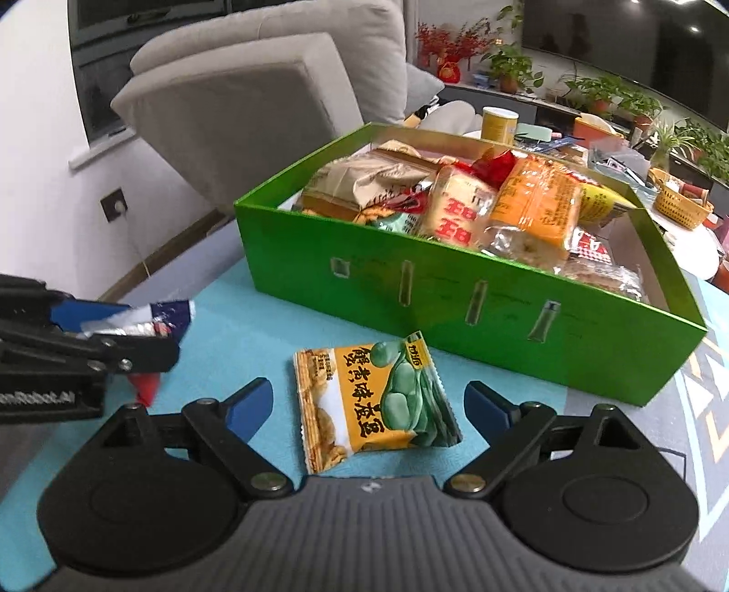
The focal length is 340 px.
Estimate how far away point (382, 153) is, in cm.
25.0
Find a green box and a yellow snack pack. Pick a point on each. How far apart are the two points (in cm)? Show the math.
Green box: at (611, 346), depth ≈ 13.9 cm
Yellow snack pack: at (373, 395), depth ≈ 15.4 cm
Difference in the image plane ≈ 12.3 cm
Depth difference = 15.4 − 13.9 = 1.5 cm
Straight-line distance = √(difference in the image plane² + depth difference²) = √(12.3² + 1.5²) = 12.4 cm
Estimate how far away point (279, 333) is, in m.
0.204
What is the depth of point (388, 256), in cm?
16.5
